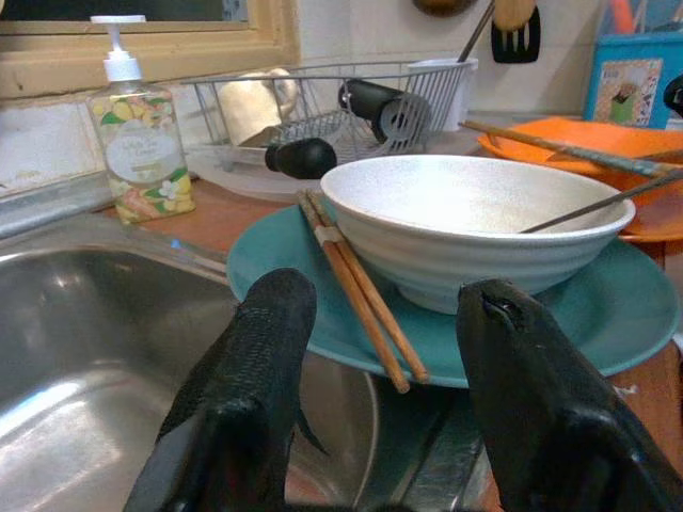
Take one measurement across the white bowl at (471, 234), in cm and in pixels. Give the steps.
True size ~ 12.0 cm
Opposite edges: (342, 231), (611, 239)
Size in the image = sqrt((611 - 342)**2 + (239 - 231)**2) = 269 px
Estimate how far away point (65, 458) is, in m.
0.366
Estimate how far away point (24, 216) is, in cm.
42.1
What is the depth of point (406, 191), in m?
0.302
